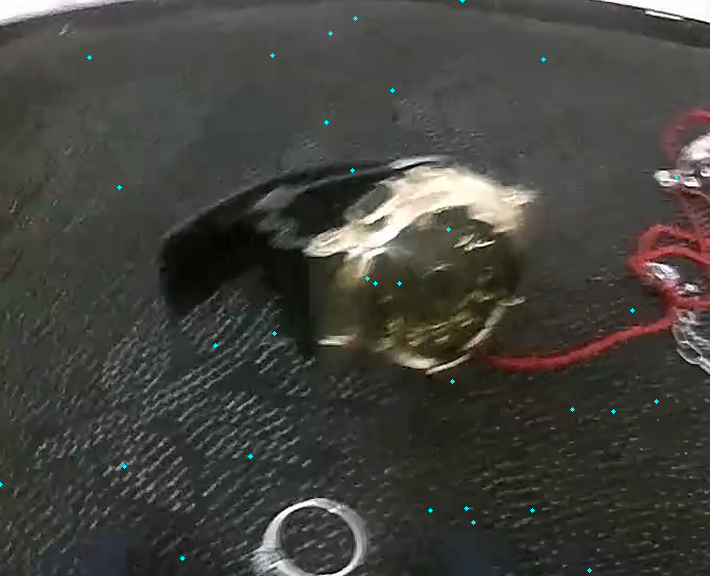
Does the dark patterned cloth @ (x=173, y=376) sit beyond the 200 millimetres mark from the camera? nope
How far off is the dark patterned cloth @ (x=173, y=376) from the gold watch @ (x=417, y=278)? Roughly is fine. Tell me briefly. Best guess: 62 millimetres.
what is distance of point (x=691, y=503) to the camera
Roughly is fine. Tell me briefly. The camera is 128 millimetres from point (x=691, y=503).
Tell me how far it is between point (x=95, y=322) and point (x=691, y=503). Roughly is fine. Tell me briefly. Looks like 154 millimetres.
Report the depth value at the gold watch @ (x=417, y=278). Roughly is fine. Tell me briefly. Close to 130 millimetres.
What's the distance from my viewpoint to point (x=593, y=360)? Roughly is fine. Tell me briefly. Point (x=593, y=360) sits about 156 millimetres away.
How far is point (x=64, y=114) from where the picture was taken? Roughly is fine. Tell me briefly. The camera is 234 millimetres from point (x=64, y=114).
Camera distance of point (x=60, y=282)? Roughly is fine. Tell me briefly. Close to 165 millimetres.
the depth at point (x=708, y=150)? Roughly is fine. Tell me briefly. 209 millimetres from the camera.
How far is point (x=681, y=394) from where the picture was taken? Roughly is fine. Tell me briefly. About 150 millimetres from the camera.
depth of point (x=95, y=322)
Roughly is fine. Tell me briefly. Maybe 155 millimetres.
